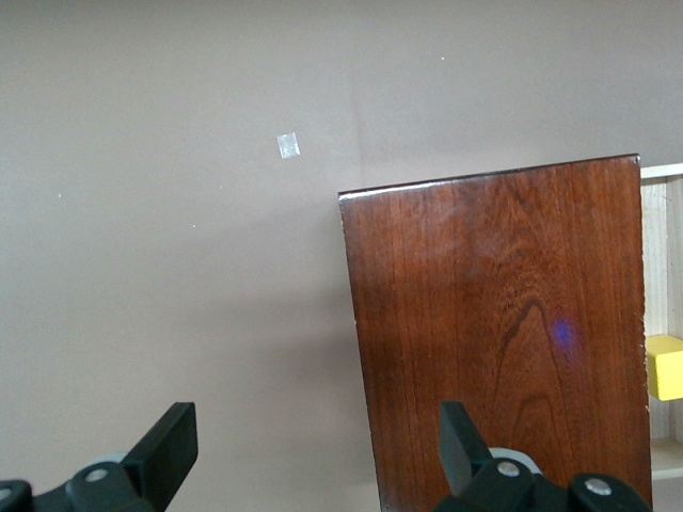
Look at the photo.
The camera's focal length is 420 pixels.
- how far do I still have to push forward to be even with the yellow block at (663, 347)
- 262 millimetres
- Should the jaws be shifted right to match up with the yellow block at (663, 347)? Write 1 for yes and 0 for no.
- 1
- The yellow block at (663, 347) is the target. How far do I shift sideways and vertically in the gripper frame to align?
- right by 343 millimetres; down by 51 millimetres
